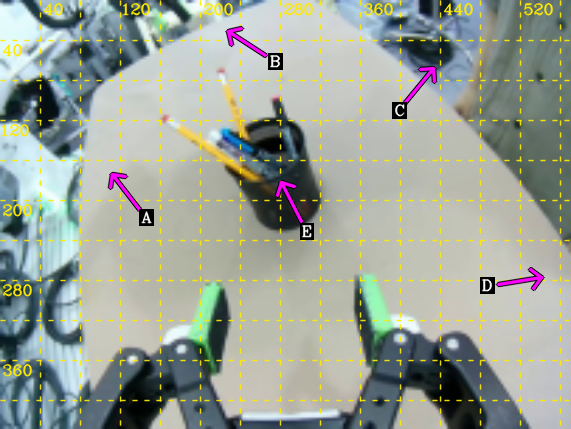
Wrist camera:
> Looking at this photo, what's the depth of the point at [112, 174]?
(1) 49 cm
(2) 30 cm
1
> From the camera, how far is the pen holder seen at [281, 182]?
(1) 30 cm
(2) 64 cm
1
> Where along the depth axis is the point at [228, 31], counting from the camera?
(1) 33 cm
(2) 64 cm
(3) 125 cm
2
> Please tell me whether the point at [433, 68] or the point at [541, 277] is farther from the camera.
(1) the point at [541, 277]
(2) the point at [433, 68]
2
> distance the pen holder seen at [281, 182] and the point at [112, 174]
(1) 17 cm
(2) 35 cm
2
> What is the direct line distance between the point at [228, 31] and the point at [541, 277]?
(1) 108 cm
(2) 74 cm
2
